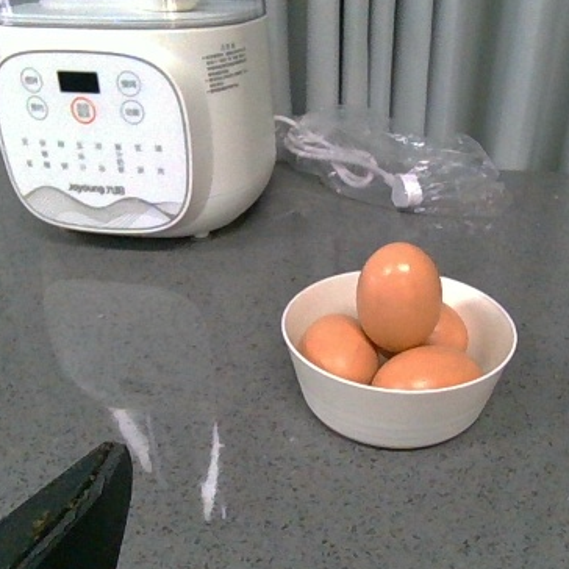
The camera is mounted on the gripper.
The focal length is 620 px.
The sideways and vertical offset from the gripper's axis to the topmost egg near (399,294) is 2.8 cm right and 6.7 cm down.
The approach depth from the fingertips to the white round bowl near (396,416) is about 14.7 cm.
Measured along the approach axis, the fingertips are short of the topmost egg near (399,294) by 18.6 cm.
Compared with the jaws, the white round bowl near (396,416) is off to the right.
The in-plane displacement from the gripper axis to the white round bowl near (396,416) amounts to 2.5 cm right and 10.9 cm down.
